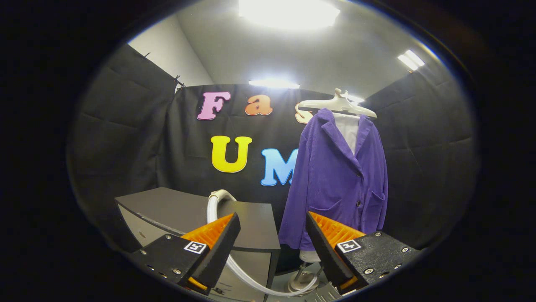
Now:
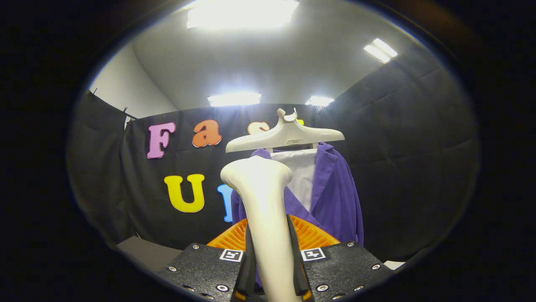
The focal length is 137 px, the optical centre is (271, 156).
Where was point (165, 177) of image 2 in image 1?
[212, 136]
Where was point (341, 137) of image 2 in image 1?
[375, 115]
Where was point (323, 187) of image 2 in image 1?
[363, 139]
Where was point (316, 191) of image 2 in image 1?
[359, 141]
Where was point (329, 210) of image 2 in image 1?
[367, 157]
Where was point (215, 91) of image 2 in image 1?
[258, 75]
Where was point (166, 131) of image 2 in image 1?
[220, 98]
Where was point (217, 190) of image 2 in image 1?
[262, 153]
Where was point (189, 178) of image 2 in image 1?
[237, 139]
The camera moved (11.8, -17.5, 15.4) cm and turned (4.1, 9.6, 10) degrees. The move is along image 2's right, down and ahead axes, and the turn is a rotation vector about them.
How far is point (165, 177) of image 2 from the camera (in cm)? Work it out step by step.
Match in image 1: (212, 136)
Lens distortion: too large to triangulate
Depth ~ 74.0 cm
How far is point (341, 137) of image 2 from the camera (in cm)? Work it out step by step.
Match in image 1: (375, 115)
Lens distortion: too large to triangulate
Depth ~ 40.5 cm
